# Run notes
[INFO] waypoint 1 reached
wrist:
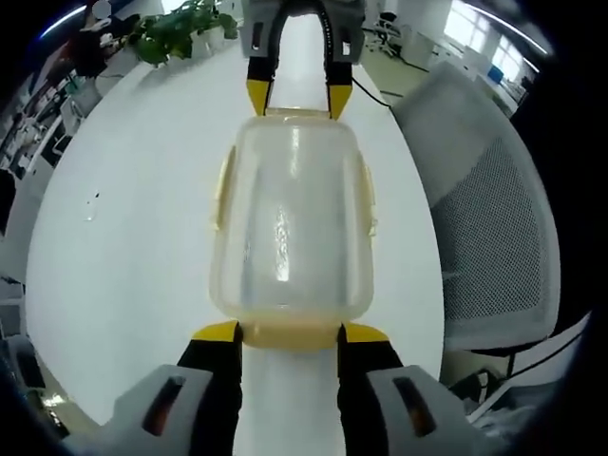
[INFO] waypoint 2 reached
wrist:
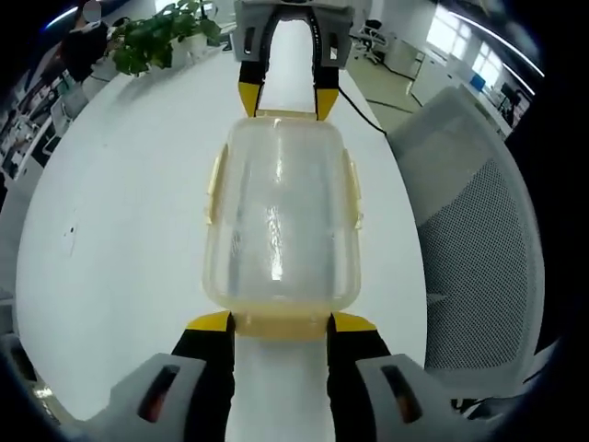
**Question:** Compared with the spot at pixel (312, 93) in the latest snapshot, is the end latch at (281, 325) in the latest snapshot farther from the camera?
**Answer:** nope

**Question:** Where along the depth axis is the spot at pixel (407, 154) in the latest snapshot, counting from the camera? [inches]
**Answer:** 11.2

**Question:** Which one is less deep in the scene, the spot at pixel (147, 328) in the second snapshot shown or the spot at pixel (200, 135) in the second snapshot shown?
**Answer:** spot at pixel (147, 328) in the second snapshot shown

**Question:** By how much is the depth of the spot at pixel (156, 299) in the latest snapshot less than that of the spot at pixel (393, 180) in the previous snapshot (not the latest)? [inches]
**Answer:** 3.3

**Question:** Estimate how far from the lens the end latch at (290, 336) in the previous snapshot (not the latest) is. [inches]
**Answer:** 4.2

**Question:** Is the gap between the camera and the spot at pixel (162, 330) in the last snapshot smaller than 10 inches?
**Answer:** yep

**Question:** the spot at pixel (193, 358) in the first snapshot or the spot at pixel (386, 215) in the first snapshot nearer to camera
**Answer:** spot at pixel (193, 358) in the first snapshot

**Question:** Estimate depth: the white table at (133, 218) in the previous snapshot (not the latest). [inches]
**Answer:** 9.2

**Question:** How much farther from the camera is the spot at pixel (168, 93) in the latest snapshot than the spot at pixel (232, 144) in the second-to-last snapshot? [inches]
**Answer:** 2.7

